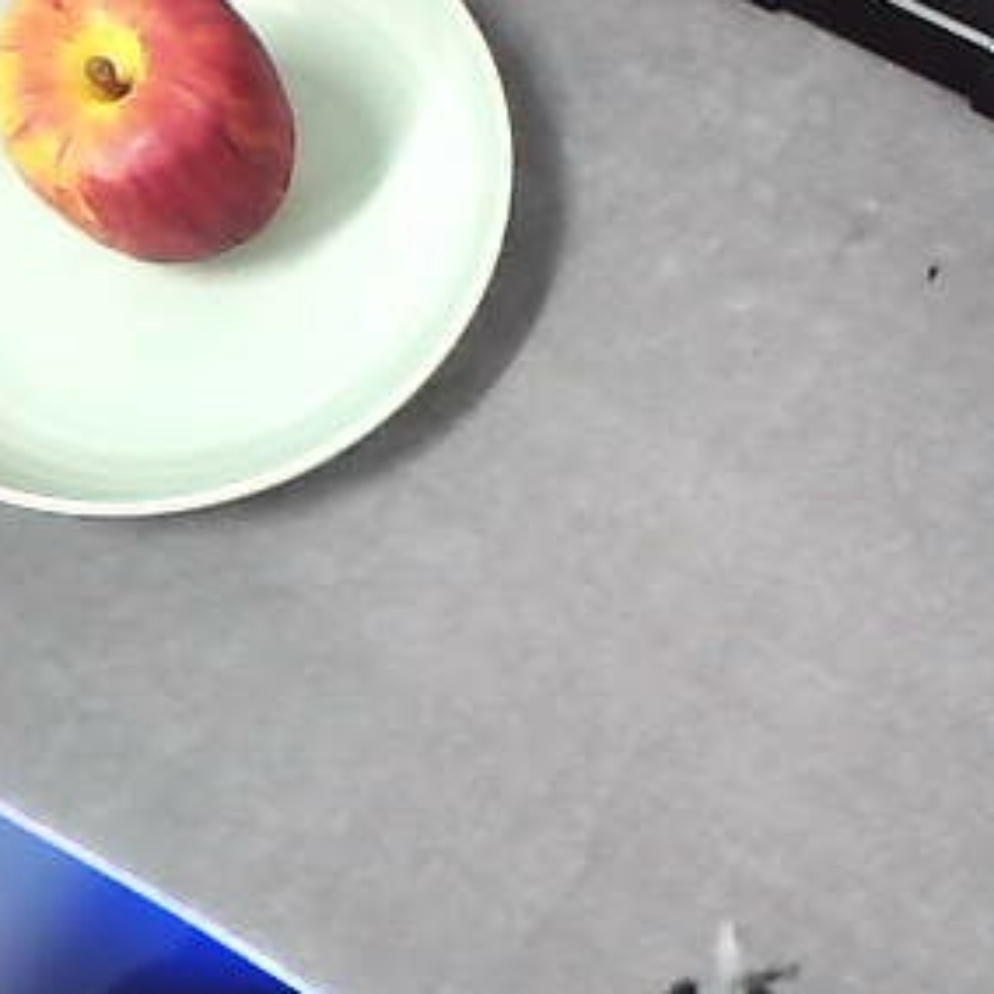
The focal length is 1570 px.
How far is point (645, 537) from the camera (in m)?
0.428
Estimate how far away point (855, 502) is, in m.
0.431
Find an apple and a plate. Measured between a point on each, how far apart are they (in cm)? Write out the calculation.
Apple: at (148, 106), depth ≈ 38.6 cm
Plate: at (309, 236), depth ≈ 44.7 cm
Difference in the image plane ≈ 2.6 cm
Depth difference = 44.7 - 38.6 = 6.1 cm
Total distance = √(difference in the image plane² + depth difference²) = √(2.6² + 6.1²) = 6.6 cm
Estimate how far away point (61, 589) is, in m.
0.424
